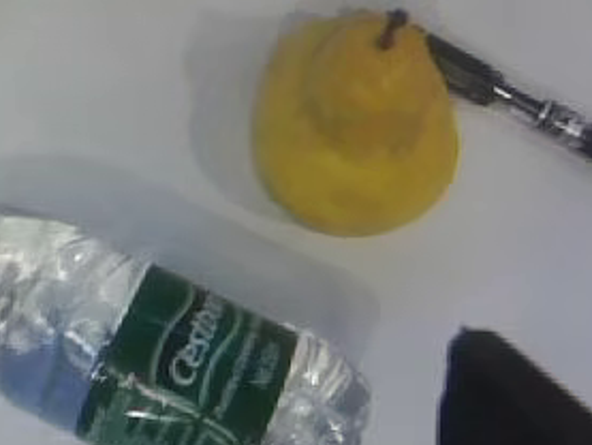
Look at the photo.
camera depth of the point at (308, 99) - 31.9 centimeters
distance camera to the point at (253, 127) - 34.9 centimeters
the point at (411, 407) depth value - 38.1 centimeters
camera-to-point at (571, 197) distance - 39.2 centimeters
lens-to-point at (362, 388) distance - 33.9 centimeters
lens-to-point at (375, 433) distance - 38.0 centimeters
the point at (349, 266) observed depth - 38.0 centimeters
